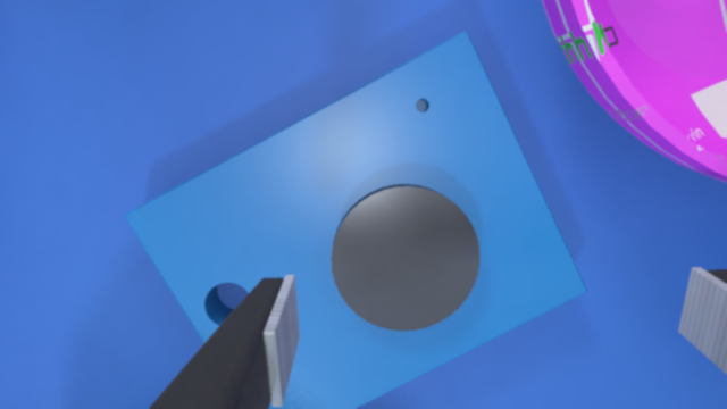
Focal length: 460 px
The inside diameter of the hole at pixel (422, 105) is 0.4 centimeters.
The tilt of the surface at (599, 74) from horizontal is 89°.
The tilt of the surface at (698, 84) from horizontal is 29°.
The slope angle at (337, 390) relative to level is 0°.
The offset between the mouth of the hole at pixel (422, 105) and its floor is 0.6 centimeters.
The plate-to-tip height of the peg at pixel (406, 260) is 0.6 centimeters.
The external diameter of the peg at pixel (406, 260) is 4.5 centimeters.
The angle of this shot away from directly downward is 9°.
